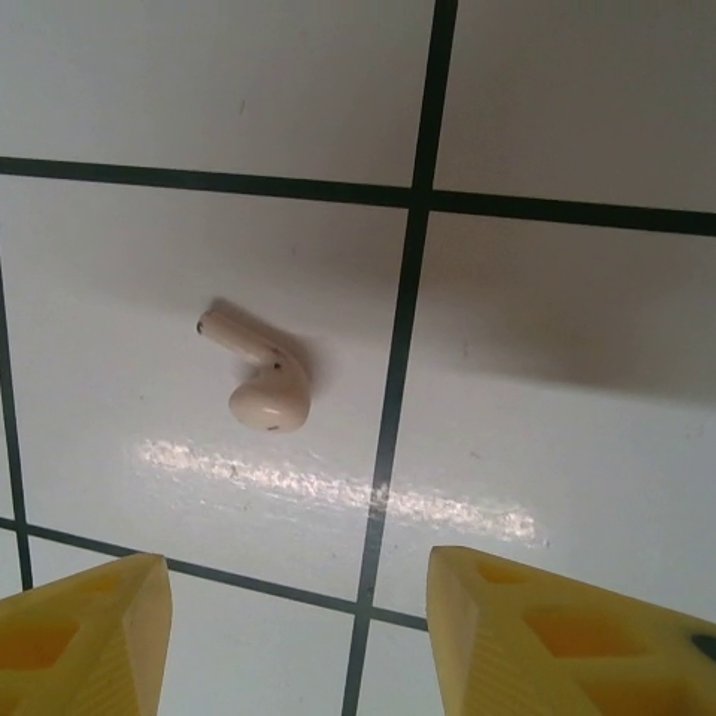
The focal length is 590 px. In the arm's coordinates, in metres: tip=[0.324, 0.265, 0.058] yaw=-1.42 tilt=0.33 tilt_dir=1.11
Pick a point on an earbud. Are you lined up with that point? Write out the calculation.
Earbud: at (272, 402)
Where the gripper would land: (347, 460)
Gap right in the picture ≈ -0.015 m
Gap up in the picture ≈ 0.016 m
Picture right, in the arm's axes = (cos(yaw), sin(yaw)) = (cos(-1.42), sin(-1.42)) = (0.150, -0.989)
Picture up, in the arm's axes = (-sin(yaw), cos(yaw)) = (0.989, 0.150)
Move = gap right × picture right + gap up × picture up = -0.015 × (0.150, -0.989) + 0.016 × (0.989, 0.150) = (0.014, 0.017) m
New position = tip + move = (0.324, 0.265) + (0.014, 0.017) = (0.338, 0.282) m
Distance to move = √(0.014² + 0.017²) = 0.022 m
Lined up (within 0.02 m)? 0.022 ≥ 0.02, so no
